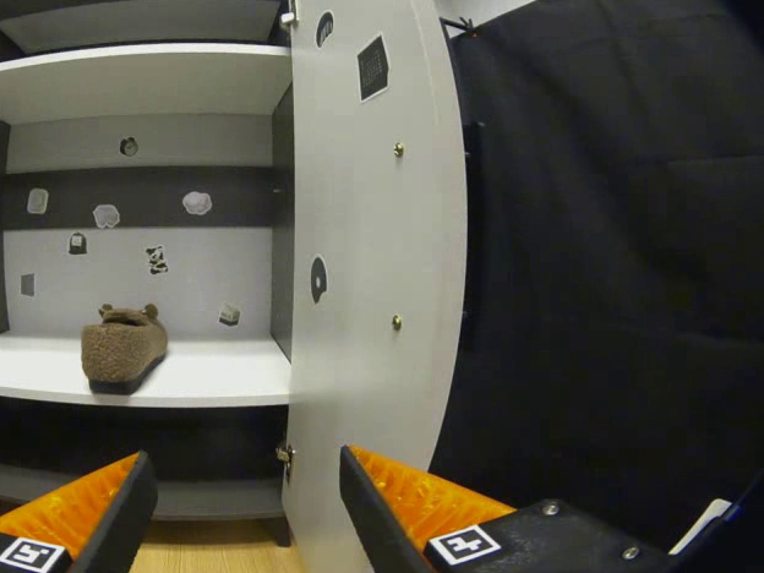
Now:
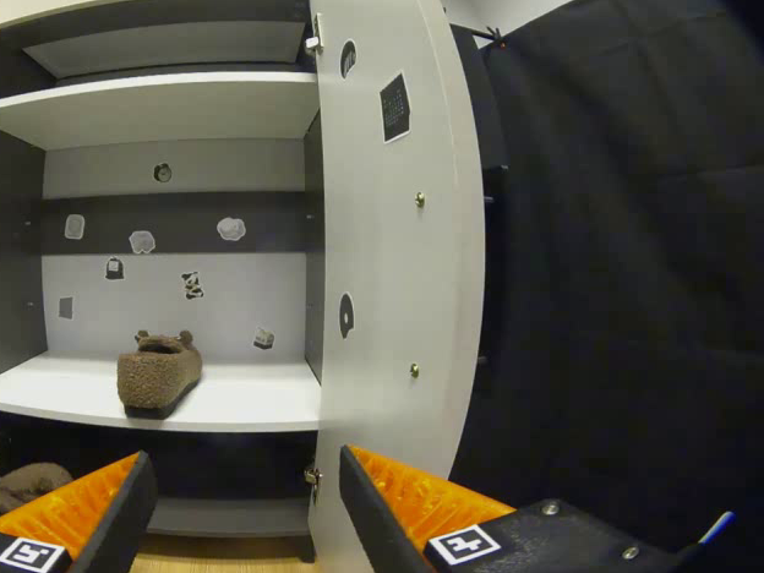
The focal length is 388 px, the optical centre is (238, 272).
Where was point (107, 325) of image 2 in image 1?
[69, 303]
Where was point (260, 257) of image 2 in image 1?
[225, 232]
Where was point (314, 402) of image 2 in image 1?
[283, 377]
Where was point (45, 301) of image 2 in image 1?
[7, 278]
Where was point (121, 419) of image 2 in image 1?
[87, 395]
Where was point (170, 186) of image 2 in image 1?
[136, 160]
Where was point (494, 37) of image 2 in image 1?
[466, 27]
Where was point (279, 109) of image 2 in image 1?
[250, 84]
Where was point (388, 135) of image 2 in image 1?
[365, 94]
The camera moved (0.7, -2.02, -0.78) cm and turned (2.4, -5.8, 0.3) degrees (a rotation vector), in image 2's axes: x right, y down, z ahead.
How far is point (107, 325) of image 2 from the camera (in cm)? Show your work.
In image 1: (69, 303)
Lens distortion: too large to triangulate
Depth by eye: about 70.1 cm
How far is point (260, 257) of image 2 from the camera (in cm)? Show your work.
In image 1: (225, 232)
Lens distortion: small
Corrected for the turn = (225, 232) rotated by (-2.4, 5.8, -0.3) degrees = (264, 248)
Parallax in y = 248 - 257 = -9 px, too small to triangulate
Depth by eye: about 69.4 cm
